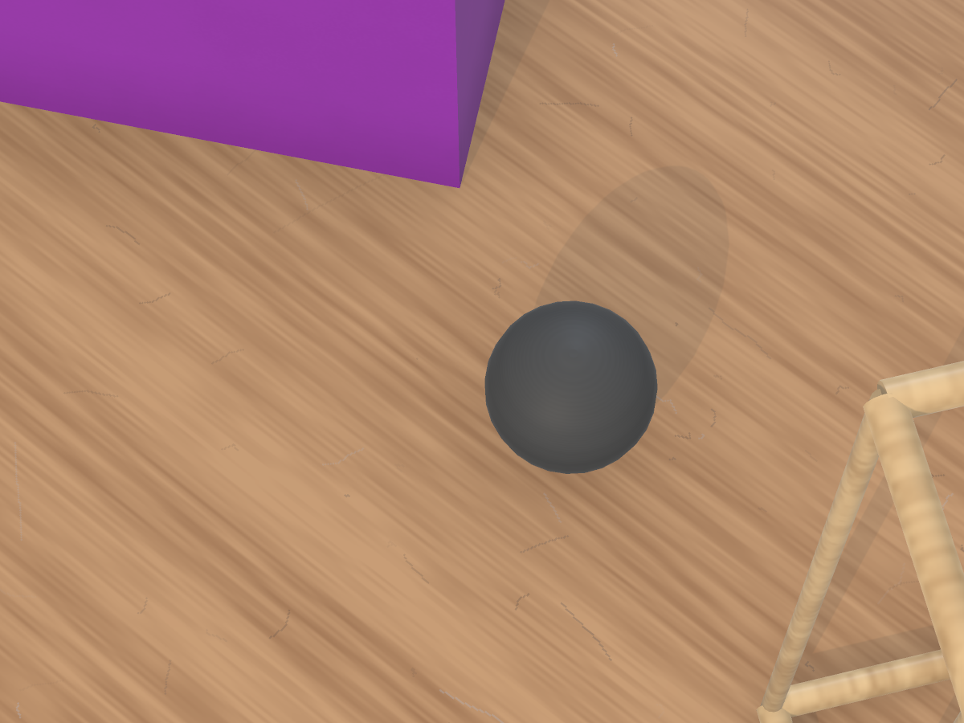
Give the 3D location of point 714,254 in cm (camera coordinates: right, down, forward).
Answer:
(5.7, -2.6, 63.7)

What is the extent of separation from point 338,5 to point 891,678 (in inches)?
7.65

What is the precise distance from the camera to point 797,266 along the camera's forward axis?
636mm

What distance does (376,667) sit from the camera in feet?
1.960

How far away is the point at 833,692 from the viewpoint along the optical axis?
0.586 meters

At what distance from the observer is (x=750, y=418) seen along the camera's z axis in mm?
621

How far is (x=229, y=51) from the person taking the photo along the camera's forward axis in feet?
1.984

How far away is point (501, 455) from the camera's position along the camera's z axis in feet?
2.025

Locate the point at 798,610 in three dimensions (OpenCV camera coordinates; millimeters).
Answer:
(63, 50, 519)

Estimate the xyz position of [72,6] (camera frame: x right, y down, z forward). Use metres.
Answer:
(-0.094, -0.082, 0.601)

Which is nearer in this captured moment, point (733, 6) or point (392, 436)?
point (392, 436)

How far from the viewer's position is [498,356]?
59.5cm

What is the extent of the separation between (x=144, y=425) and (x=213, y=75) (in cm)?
8.4

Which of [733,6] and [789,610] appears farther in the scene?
[733,6]

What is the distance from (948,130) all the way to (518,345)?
0.135m

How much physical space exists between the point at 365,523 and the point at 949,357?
0.477ft

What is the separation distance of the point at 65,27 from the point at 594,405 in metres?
0.153

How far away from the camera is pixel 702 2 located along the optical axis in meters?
0.665

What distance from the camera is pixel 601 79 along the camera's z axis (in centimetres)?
65.6

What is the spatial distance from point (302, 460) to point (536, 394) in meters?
0.066
